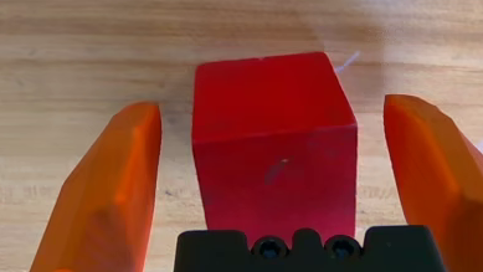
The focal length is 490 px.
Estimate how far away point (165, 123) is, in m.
0.160
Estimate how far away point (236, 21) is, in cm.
14.3
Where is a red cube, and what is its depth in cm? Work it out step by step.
Pixel: (273, 119)
Endpoints: (194, 152), (356, 144)
Size in pixels = sqrt((356 - 194)^2 + (152 - 144)^2) = 162 px
Physical size ≈ 3.8 cm
Distance = focal length * physical size / size in pixels = 490 * 3.8 / 162 = 11.5 cm
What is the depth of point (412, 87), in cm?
15.8
